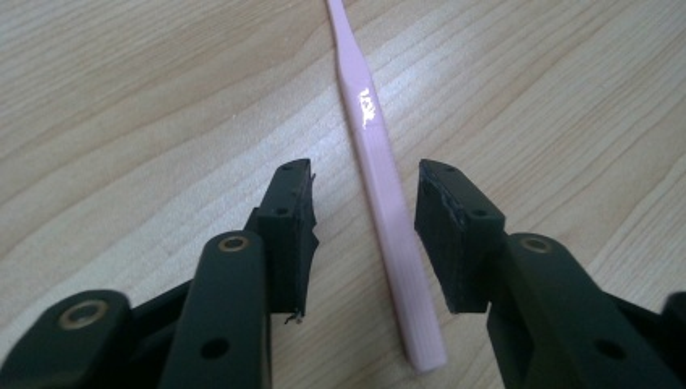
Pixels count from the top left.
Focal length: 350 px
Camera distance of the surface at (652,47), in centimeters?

17.2 cm

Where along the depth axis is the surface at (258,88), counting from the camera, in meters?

0.138 m

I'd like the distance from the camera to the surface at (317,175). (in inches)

5.3 in

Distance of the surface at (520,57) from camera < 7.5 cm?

no

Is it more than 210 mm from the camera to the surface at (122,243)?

no

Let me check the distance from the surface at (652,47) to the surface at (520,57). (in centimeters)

7.3 cm

